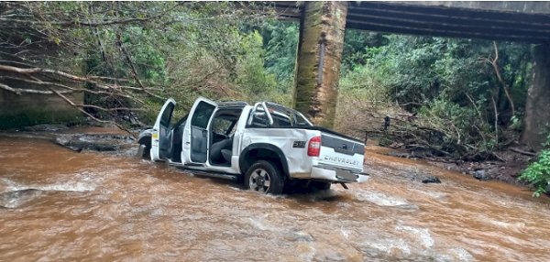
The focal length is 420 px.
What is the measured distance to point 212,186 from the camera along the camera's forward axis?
7223 mm

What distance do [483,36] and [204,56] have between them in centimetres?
1062

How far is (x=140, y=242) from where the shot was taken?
4.13 m

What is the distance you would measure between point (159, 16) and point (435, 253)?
6212mm

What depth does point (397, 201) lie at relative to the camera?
305 inches

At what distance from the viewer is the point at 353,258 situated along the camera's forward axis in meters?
4.23

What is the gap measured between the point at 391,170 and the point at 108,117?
1198cm

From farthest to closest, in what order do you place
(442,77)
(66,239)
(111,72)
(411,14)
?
1. (442,77)
2. (411,14)
3. (111,72)
4. (66,239)

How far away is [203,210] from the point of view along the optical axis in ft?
18.4

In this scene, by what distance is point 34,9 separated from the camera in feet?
22.3

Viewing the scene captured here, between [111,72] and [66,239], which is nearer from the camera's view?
[66,239]

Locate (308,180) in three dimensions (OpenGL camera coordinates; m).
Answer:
(0.52, -0.76, -6.59)

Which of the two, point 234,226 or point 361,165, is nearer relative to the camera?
point 234,226

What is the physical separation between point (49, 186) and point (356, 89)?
15.9 m

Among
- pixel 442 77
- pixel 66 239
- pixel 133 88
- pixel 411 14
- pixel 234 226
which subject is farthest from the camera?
pixel 442 77

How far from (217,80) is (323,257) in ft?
29.5

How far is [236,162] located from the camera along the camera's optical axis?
7027 mm

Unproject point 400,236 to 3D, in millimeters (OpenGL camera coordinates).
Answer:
(1525, -1290, -5156)

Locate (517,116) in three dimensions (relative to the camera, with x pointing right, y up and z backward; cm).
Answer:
(984, 58, -1717)

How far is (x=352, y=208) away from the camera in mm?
6648

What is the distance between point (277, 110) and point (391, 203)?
2.62 m

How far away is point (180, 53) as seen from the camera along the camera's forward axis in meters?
10.3

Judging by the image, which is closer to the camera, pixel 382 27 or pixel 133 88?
pixel 133 88
